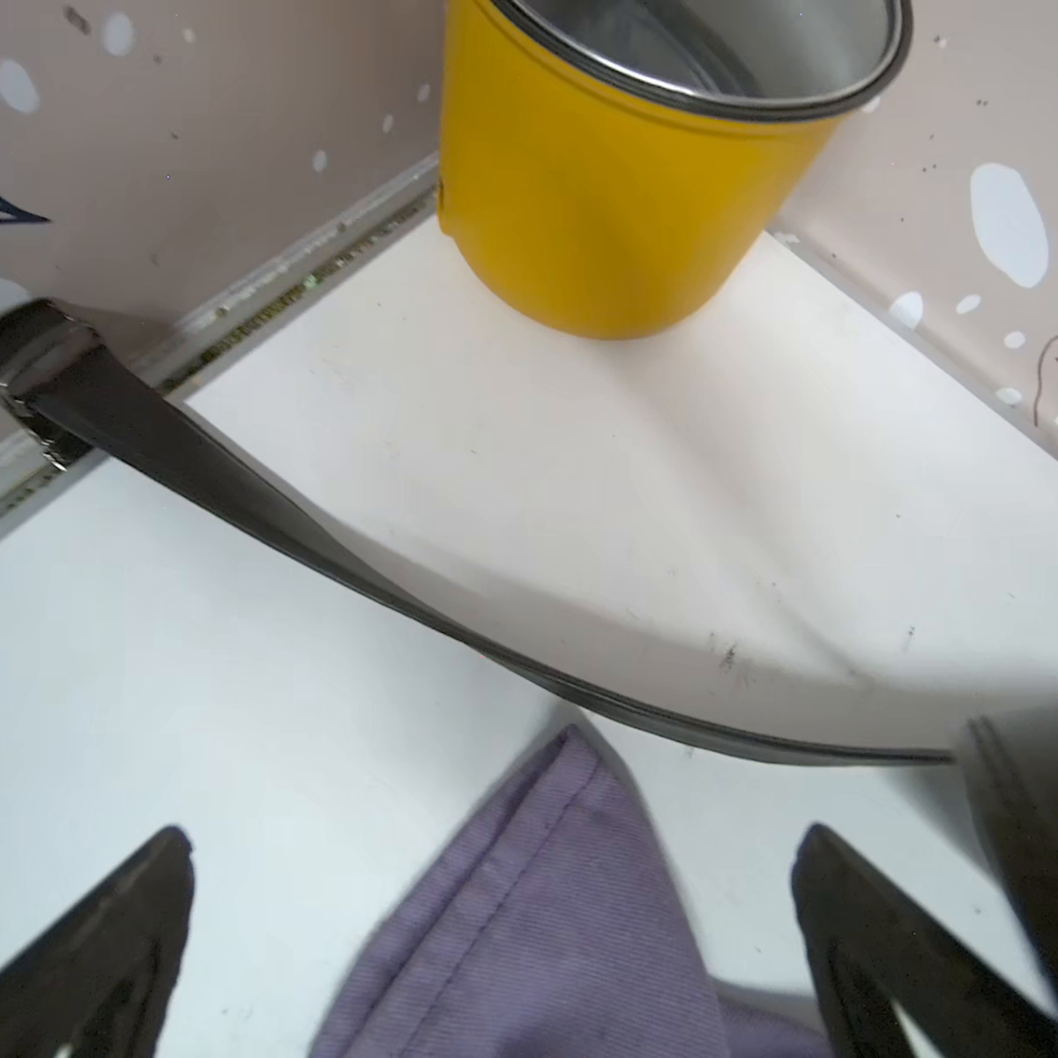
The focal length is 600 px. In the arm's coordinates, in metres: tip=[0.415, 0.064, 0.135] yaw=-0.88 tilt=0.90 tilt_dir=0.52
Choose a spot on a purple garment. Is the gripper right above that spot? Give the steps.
Purple garment: pixel (535, 949)
Where the gripper would land: (417, 822)
Offset right in the picture ≈ 0.033 m
Offset up in the picture ≈ -0.030 m
Picture right, in the arm's axes = (cos(yaw), sin(yaw)) = (cos(-0.88), sin(-0.88)) = (0.637, -0.771)
Picture up, in the arm's axes = (-sin(yaw), cos(yaw)) = (0.771, 0.637)
Move = offset right × picture right + offset up × picture up = 0.033 × (0.637, -0.771) + (-0.030) × (0.771, 0.637) = (-0.002, -0.045) m
New position = tip + move = (0.415, 0.064) + (-0.002, -0.045) = (0.413, 0.019) m
Distance to move = √((-0.002)² + (-0.045)²) = 0.045 m
Lined up (within 0.02 m)? 0.045 ≥ 0.02, so no
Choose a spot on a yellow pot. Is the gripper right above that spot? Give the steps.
Yellow pot: pixel (618, 174)
Where the gripper would land: (417, 822)
Offset right in the picture ≈ 0.051 m
Offset up in the picture ≈ 0.192 m
Picture right, in the arm's axes = (cos(yaw), sin(yaw)) = (cos(-0.88), sin(-0.88)) = (0.637, -0.771)
Picture up, in the arm's axes = (-sin(yaw), cos(yaw)) = (0.771, 0.637)
Move = offset right × picture right + offset up × picture up = 0.051 × (0.637, -0.771) + 0.192 × (0.771, 0.637) = (0.181, 0.083) m
New position = tip + move = (0.415, 0.064) + (0.181, 0.083) = (0.596, 0.147) m
Distance to move = √(0.181² + 0.083²) = 0.199 m
Lined up (within 0.02 m)? 0.199 ≥ 0.02, so no
